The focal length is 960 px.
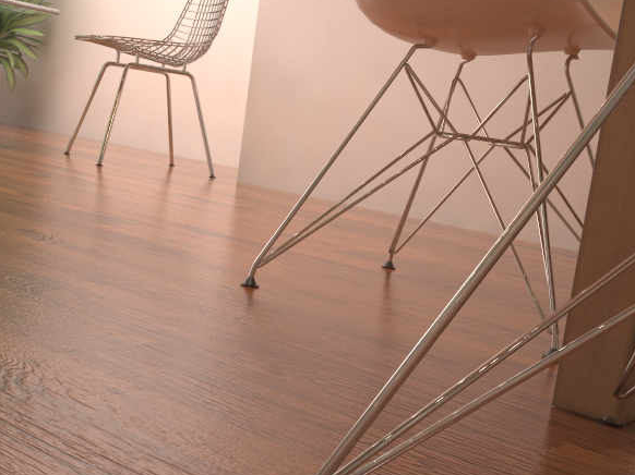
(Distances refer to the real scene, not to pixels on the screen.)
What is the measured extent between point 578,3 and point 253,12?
361cm

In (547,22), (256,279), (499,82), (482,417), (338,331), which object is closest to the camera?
(482,417)

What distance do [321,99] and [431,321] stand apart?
2.19m

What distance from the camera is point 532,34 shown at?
4.51 ft

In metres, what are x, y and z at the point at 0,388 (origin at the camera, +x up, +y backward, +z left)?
(-0.13, -0.82, 0.27)

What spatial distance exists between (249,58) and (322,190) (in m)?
1.46

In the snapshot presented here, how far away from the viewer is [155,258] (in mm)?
1615

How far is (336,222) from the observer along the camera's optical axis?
8.75 feet

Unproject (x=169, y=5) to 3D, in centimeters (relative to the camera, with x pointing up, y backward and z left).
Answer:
(119, -508, 76)

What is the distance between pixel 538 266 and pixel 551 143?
0.71 m

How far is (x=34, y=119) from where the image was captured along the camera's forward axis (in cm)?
588

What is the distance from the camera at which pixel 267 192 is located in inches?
135

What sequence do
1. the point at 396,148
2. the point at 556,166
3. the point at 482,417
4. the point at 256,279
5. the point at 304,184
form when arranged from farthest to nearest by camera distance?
the point at 304,184 → the point at 396,148 → the point at 256,279 → the point at 482,417 → the point at 556,166

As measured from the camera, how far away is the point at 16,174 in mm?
2758

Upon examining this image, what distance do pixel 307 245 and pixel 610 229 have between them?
3.80 feet

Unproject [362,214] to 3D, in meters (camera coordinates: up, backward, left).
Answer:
(0.07, -3.08, -0.15)

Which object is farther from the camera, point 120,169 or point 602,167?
point 120,169

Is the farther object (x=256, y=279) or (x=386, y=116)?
(x=386, y=116)

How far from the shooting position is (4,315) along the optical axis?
1.08m

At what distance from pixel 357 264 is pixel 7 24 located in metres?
4.30

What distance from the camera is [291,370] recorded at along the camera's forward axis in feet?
3.28

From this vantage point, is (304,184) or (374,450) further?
(304,184)

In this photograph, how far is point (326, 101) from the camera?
3456 millimetres
